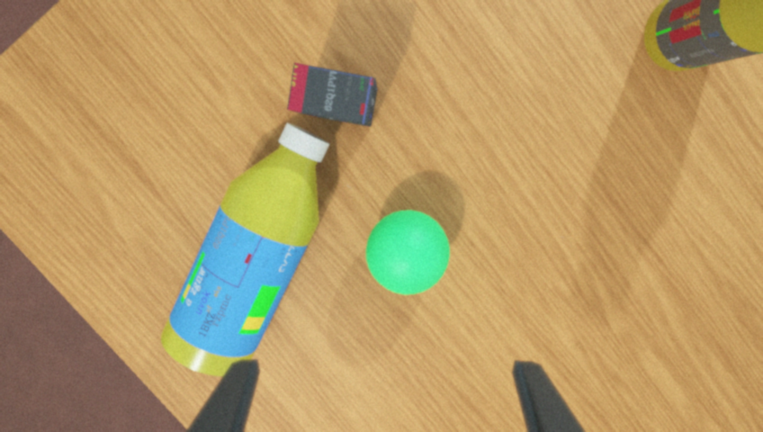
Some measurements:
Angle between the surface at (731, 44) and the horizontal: 90°
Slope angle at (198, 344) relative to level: 2°
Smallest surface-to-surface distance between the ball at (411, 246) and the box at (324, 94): 6 cm
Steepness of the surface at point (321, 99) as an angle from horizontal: 0°
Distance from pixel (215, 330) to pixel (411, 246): 13 cm
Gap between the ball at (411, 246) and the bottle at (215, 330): 3 cm
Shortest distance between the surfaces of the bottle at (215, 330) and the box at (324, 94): 1 cm
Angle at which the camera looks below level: 81°
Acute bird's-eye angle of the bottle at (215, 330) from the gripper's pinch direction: 63°
